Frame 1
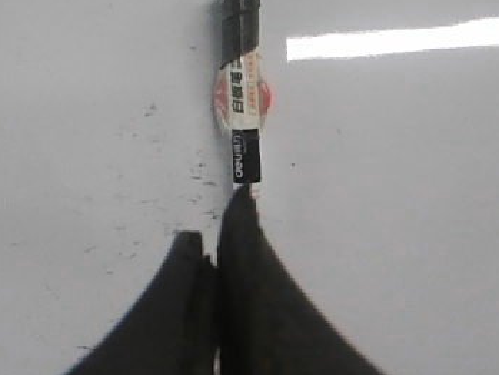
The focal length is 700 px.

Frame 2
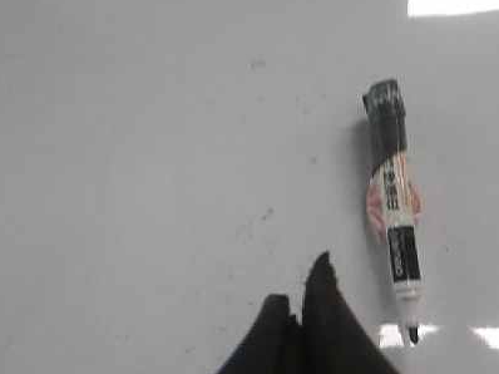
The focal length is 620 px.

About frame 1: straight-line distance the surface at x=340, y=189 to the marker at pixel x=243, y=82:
3.2 inches
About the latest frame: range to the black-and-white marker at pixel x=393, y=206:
12.6 inches
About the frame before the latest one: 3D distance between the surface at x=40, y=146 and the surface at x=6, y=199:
1.4 inches
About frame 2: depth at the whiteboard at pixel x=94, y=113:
15.2 inches
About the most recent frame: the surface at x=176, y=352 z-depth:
13.4 inches
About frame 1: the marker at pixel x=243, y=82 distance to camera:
13.6 inches
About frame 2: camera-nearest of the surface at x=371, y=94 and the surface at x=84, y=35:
the surface at x=371, y=94
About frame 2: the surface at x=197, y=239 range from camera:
14.0 inches
